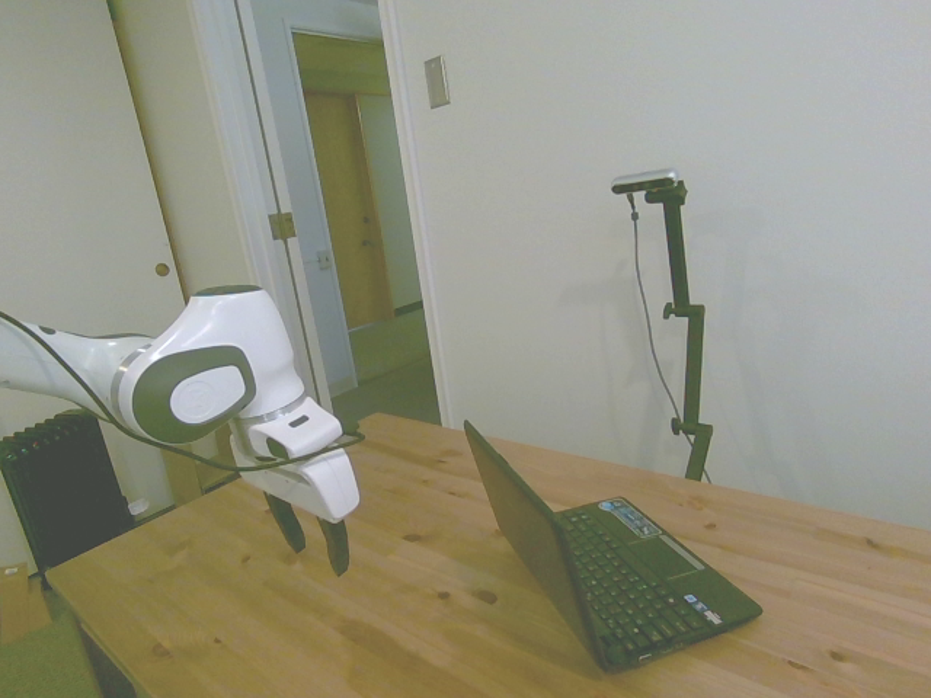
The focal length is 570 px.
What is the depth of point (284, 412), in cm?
60.5
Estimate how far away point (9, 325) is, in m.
0.51
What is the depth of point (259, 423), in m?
0.60
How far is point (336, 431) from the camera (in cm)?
60.5
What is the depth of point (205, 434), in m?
0.54
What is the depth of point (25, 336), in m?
0.51
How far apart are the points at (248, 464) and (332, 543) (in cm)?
14.5
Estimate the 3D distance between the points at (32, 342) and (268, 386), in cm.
20.7
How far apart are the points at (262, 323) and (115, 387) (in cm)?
14.1
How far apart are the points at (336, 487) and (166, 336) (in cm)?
22.2
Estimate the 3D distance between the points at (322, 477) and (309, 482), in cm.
3.5
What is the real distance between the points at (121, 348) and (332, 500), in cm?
25.8
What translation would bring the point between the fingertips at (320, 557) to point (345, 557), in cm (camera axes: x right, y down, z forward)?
3.8, -1.2, -3.4
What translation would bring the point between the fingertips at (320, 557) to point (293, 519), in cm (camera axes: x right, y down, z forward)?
-3.8, -4.3, 1.3
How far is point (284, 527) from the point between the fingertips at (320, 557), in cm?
5.9
